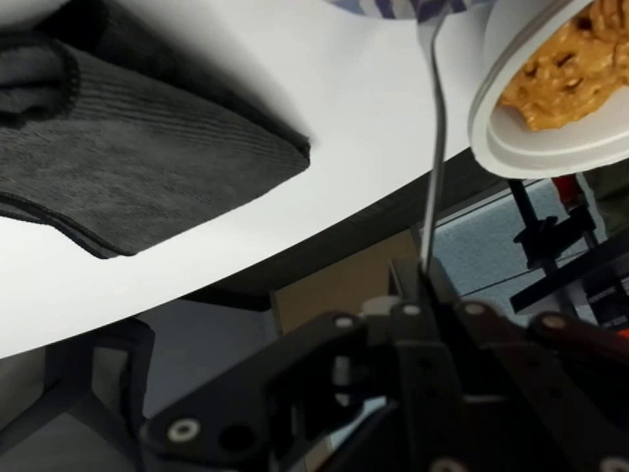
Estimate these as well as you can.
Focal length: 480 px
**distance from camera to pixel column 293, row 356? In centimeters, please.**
Approx. 10.6 centimetres.

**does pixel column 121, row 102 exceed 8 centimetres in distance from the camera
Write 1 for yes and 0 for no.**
1

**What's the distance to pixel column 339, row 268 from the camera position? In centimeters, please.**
Approx. 263.5 centimetres.

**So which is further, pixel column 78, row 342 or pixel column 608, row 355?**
Pixel column 78, row 342.

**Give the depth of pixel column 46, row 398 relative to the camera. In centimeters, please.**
Approx. 110.7 centimetres.

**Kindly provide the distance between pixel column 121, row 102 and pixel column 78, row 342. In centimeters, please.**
Approx. 118.7 centimetres.

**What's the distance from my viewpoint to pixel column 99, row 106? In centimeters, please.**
Approx. 15.7 centimetres.

